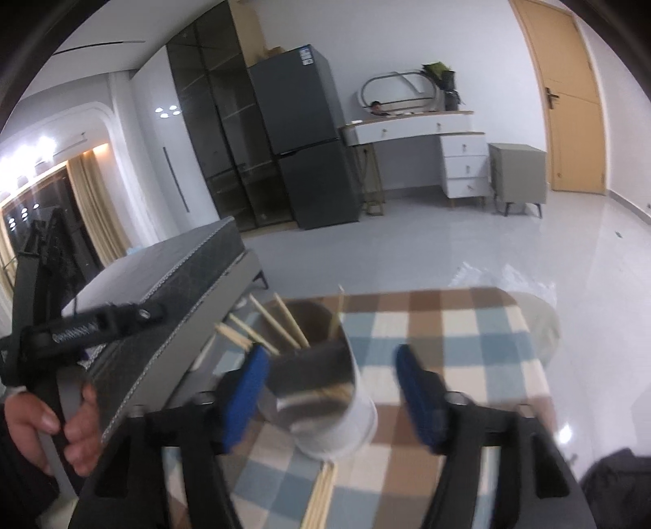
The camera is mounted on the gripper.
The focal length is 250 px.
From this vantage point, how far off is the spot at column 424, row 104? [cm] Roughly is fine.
152 cm.
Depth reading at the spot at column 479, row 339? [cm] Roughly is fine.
35 cm.
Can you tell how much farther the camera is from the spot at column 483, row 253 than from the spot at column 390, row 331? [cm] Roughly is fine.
70 cm.
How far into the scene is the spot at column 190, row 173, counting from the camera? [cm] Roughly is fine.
190 cm.
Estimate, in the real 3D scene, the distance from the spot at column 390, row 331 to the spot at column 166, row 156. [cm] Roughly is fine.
258 cm.
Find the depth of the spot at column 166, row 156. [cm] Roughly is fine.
182 cm.
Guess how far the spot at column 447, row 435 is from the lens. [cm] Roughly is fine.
6 cm.
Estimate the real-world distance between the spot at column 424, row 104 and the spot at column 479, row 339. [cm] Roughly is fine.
196 cm.
